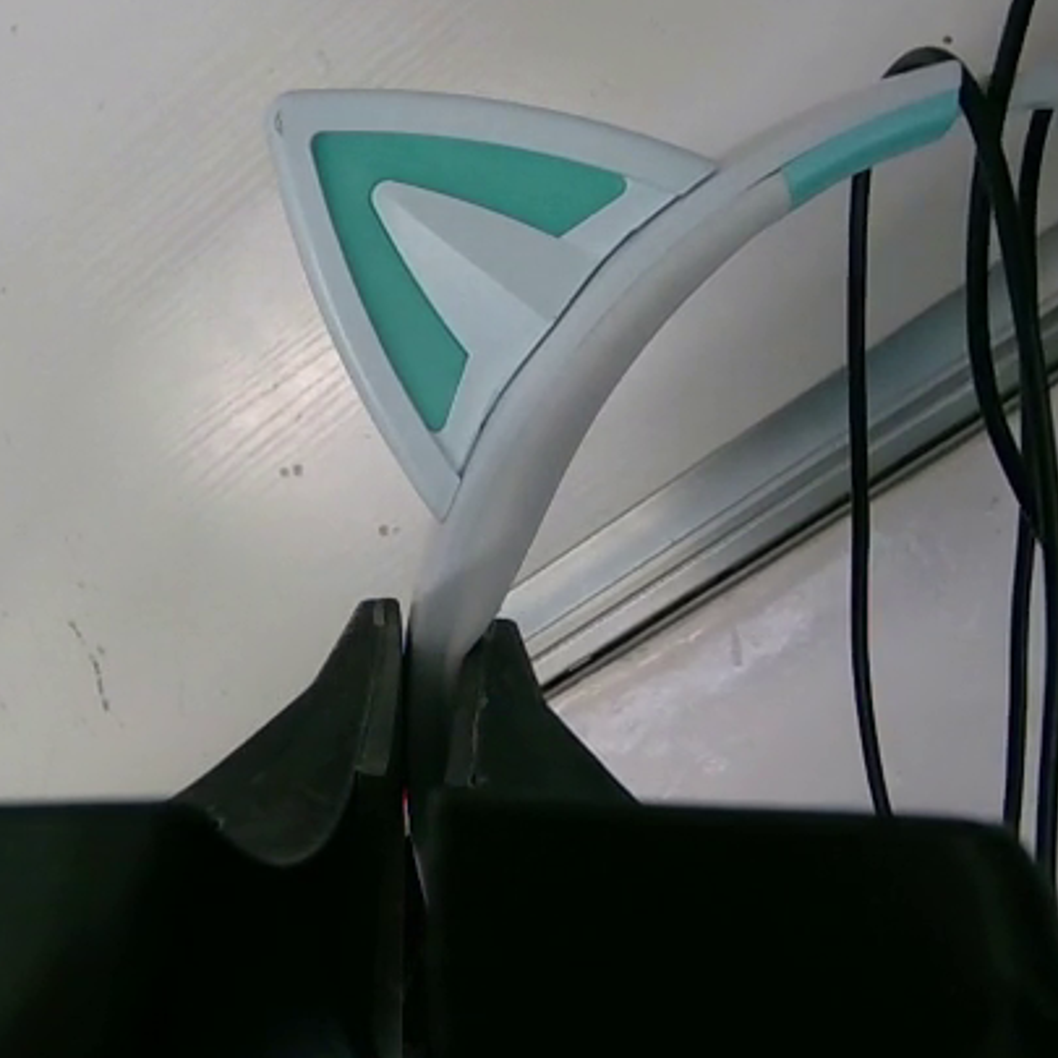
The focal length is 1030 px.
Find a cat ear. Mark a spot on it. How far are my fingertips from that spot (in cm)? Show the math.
Where the fingertips would meet: pixel (443, 631), depth ≈ 14.9 cm
Cat ear: pixel (453, 220), depth ≈ 11.9 cm
Ahead = object depth - fingertip depth = 11.9 - 14.9 = -3.0 cm
Right of the fingertips ≈ 0.2 cm
Down from the fingertips ≈ -5.1 cm
Straight-line distance = sqrt(ahead^2 + right^2 + down^2) = sqrt((-3.0)^2 + 0.2^2 + (-5.1)^2) = 5.9 cm
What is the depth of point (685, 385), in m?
0.350
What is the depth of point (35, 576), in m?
0.409
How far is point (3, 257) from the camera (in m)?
0.375
